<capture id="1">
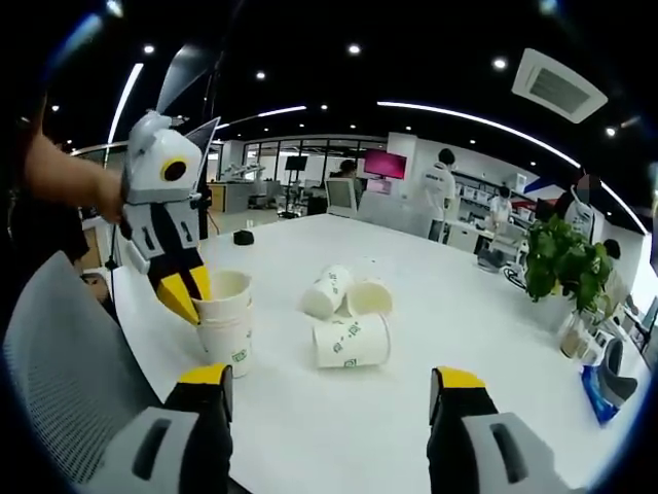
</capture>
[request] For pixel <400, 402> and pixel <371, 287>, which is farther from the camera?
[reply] Pixel <371, 287>.
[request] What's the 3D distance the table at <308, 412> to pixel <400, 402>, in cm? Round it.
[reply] About 11 centimetres.
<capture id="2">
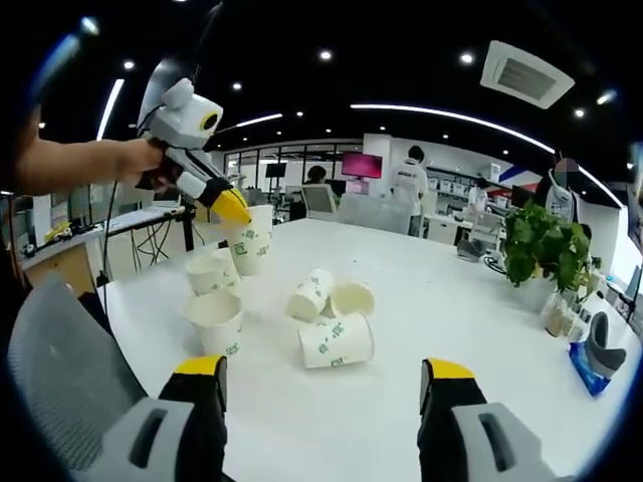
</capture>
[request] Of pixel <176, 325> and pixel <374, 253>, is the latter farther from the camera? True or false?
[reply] True.
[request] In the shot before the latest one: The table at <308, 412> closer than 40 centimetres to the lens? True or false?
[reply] True.
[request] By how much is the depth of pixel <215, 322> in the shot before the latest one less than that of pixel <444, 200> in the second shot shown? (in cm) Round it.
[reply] 389 centimetres.
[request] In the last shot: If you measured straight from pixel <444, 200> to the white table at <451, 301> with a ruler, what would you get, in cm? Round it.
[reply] About 459 centimetres.
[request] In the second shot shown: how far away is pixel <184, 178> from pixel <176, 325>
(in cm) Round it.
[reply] About 25 centimetres.
